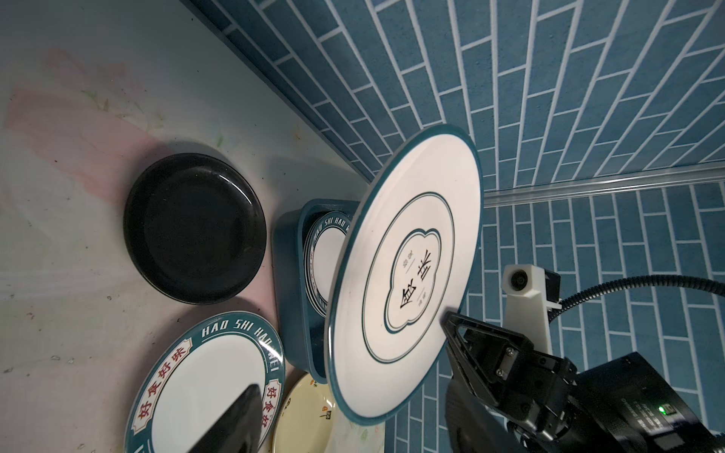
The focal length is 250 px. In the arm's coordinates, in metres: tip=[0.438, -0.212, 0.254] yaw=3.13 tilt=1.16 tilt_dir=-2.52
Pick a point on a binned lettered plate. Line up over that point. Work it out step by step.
Binned lettered plate: pixel (227, 354)
Going straight down, the gripper lands at: (90, 333)
Gap right in the picture ≈ 0.122 m
Gap up in the picture ≈ -0.044 m
Picture right, in the arm's axes = (cos(yaw), sin(yaw)) = (cos(3.13), sin(3.13)) = (-1.000, 0.012)
Picture up, in the arm's axes = (-sin(yaw), cos(yaw)) = (-0.012, -1.000)
Move = gap right × picture right + gap up × picture up = 0.122 × (-1.000, 0.012) + (-0.044) × (-0.012, -1.000) = (-0.121, 0.045) m
Goal = tip + move = (0.438, -0.212) + (-0.121, 0.045) = (0.317, -0.167) m
Distance to move = √((-0.121)² + 0.045²) = 0.129 m
Lined up already (within 0.02 m)? 0.129 ≥ 0.02, so no
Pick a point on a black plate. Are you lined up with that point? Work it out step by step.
Black plate: pixel (195, 228)
Going straight down, the gripper lands at: (90, 333)
Gap right in the picture ≈ 0.070 m
Gap up in the picture ≈ 0.090 m
Picture right, in the arm's axes = (cos(yaw), sin(yaw)) = (cos(3.13), sin(3.13)) = (-1.000, 0.012)
Picture up, in the arm's axes = (-sin(yaw), cos(yaw)) = (-0.012, -1.000)
Move = gap right × picture right + gap up × picture up = 0.070 × (-1.000, 0.012) + 0.090 × (-0.012, -1.000) = (-0.071, -0.089) m
Goal = tip + move = (0.438, -0.212) + (-0.071, -0.089) = (0.367, -0.301) m
Distance to move = √((-0.071)² + (-0.089)²) = 0.114 m
Lined up (within 0.02 m)? 0.114 ≥ 0.02, so no
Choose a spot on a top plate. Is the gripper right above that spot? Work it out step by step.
Top plate: pixel (409, 249)
Going straight down, the gripper lands at: (90, 333)
Gap right in the picture ≈ 0.075 m
Gap up in the picture ≈ 0.057 m
Picture right, in the arm's axes = (cos(yaw), sin(yaw)) = (cos(3.13), sin(3.13)) = (-1.000, 0.012)
Picture up, in the arm's axes = (-sin(yaw), cos(yaw)) = (-0.012, -1.000)
Move = gap right × picture right + gap up × picture up = 0.075 × (-1.000, 0.012) + 0.057 × (-0.012, -1.000) = (-0.076, -0.056) m
Goal = tip + move = (0.438, -0.212) + (-0.076, -0.056) = (0.362, -0.268) m
Distance to move = √((-0.076)² + (-0.056)²) = 0.094 m
Lined up (within 0.02 m)? 0.094 ≥ 0.02, so no
